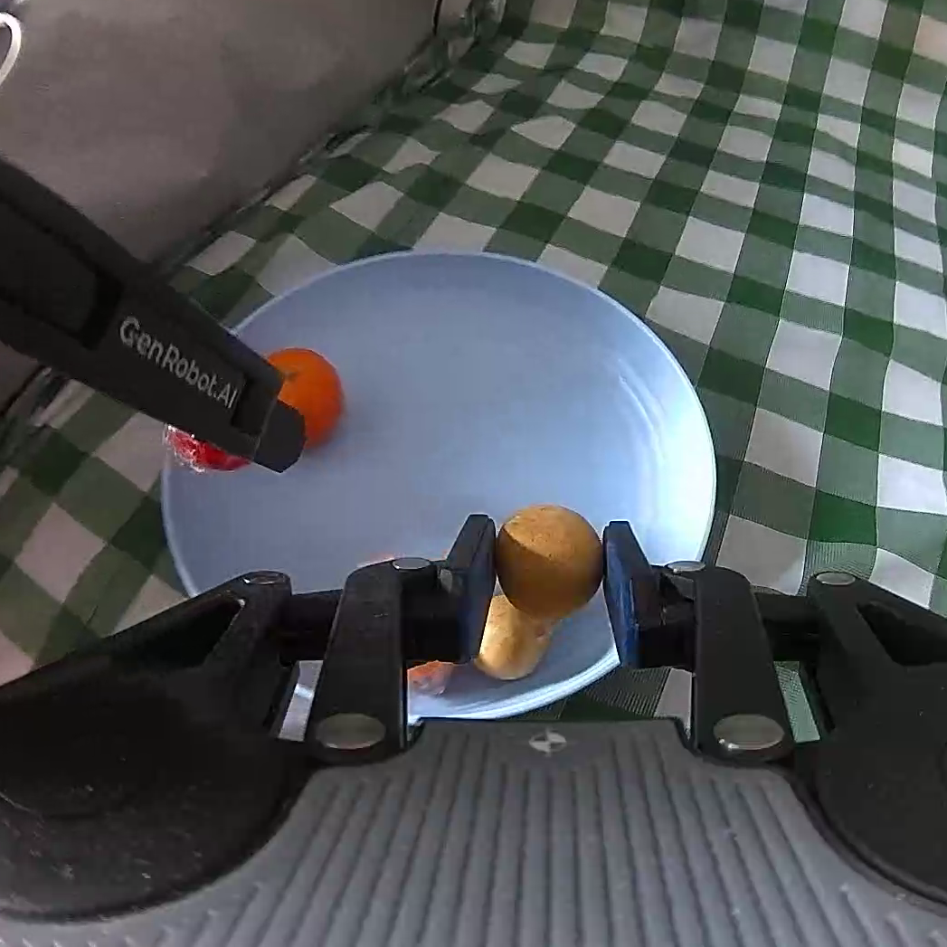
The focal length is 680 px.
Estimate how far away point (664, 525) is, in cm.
22.4
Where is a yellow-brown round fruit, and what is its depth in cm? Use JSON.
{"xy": [550, 553], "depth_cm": 12.3}
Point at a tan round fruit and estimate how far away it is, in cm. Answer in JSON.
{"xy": [515, 642], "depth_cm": 18.7}
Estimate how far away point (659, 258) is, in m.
0.338
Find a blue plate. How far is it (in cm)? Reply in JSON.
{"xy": [500, 385], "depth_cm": 26.8}
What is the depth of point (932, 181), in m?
0.408
